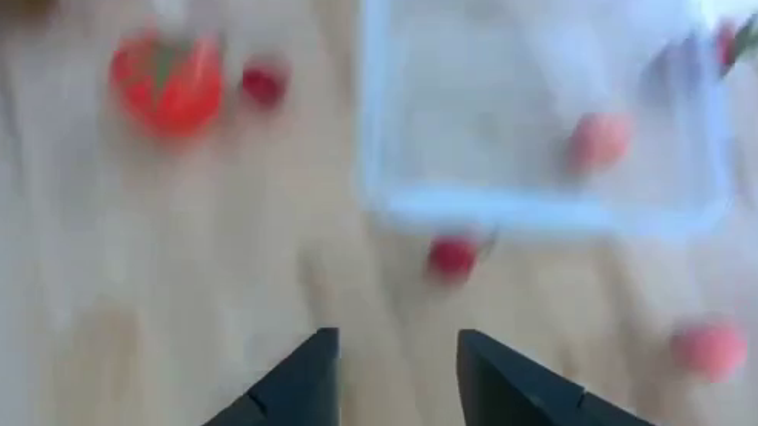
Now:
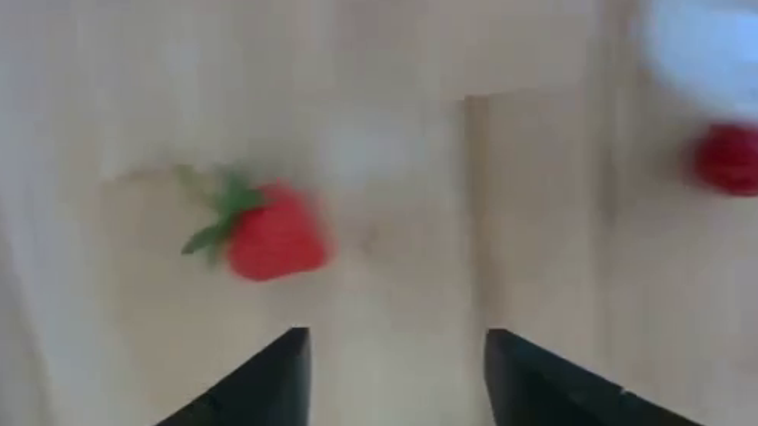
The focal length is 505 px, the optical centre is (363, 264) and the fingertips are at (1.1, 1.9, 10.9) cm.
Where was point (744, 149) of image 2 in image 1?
[448, 248]
